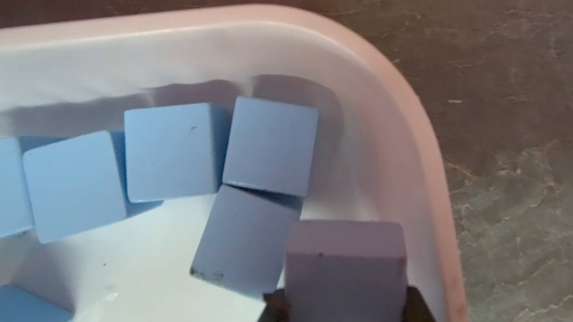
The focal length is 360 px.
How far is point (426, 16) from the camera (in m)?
0.17
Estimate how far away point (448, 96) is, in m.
0.17
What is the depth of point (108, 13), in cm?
15.9
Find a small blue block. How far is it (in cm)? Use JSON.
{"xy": [271, 142], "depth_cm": 12.7}
